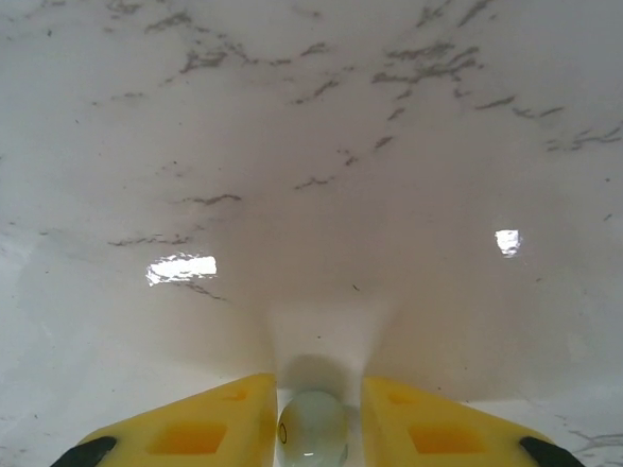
I want the depth gap: how far behind the spot at (1, 103) is the spot at (120, 343), in inches? Answer: 1.0 in
What's the distance from my viewpoint to the spot at (468, 310), in inches? Answer: 3.1 in
how far is the spot at (581, 434) from the spot at (73, 92) in real life
I need it in inches. Answer: 4.8 in
Is the spot at (73, 92) more than 1 in from where the picture was taken? Answer: yes
Which is closer to where the photo was taken from, the spot at (581, 434) or the spot at (591, 153)? Answer: the spot at (591, 153)
How far off is the spot at (19, 340) from whoever took this picture, in inches? Answer: 3.9 in
